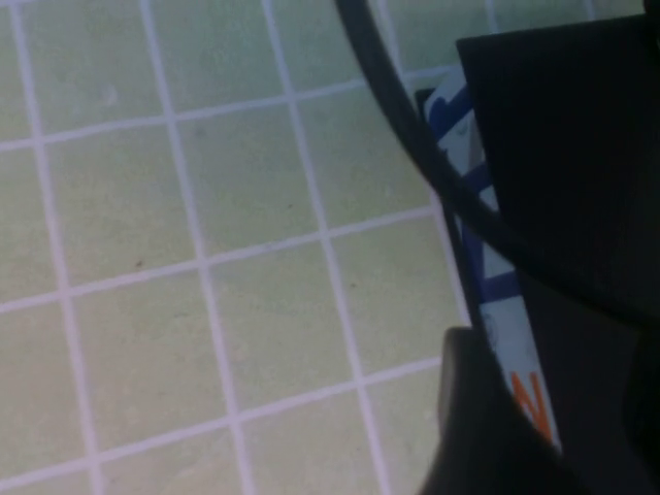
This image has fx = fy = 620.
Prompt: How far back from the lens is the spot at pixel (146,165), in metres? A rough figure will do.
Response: About 0.20 m

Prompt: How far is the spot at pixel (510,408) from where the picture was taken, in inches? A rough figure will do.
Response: About 3 in

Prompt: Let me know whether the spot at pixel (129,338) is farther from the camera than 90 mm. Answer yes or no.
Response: Yes

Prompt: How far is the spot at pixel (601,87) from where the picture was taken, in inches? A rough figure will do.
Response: About 7 in

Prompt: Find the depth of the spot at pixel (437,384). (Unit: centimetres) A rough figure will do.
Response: About 20 cm

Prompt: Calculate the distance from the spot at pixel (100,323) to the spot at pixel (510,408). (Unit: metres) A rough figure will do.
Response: About 0.14 m

